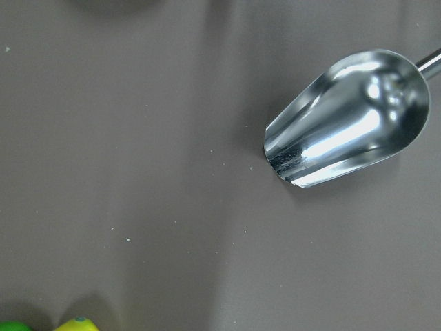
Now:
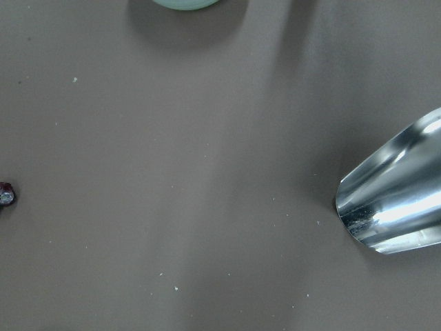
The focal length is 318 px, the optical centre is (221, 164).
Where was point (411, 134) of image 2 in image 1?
[323, 81]
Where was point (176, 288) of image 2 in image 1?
[128, 239]
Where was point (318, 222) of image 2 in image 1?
[250, 168]
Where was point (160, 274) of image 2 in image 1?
[112, 228]
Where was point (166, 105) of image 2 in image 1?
[103, 70]
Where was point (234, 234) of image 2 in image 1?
[178, 186]
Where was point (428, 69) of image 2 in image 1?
[339, 27]
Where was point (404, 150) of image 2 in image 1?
[319, 96]
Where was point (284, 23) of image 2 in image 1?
out of view
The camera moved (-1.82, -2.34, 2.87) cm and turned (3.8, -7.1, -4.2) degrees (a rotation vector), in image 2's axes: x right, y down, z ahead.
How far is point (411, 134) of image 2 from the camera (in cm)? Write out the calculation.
Same point in image 1: (323, 81)
Lens distortion: small
With the camera's turn undone = (323, 81) rotated by (-3.8, 7.1, 4.2) degrees = (372, 109)
Disparity in x = 372 − 411 = -39 px
Pixels from centre = 372 − 221 = 151 px
Depth = (focal length × move right − pixels from centre × move ahead) ÷ disparity = (318 × (-1.82) − 151 × 2.87) ÷ (-39) = (-578.76 − 433.37) ÷ (-39) = -1012.13 ÷ (-39) = 26.0 cm
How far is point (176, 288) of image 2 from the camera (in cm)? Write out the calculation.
Same point in image 1: (128, 239)
Lens distortion: small
With the camera's turn undone = (128, 239) rotated by (-3.8, 7.1, 4.2) degrees = (162, 254)
Disparity in y = 254 − 288 = -34 px
Pixels from centre = 254 − 164 = 90 px
Depth = (focal length × move down − pixels from centre × move ahead) ÷ disparity = (318 × (-2.34) − 90 × 2.87) ÷ (-34) = (-744.12 − 258.3) ÷ (-34) = -1002.42 ÷ (-34) = 29.5 cm
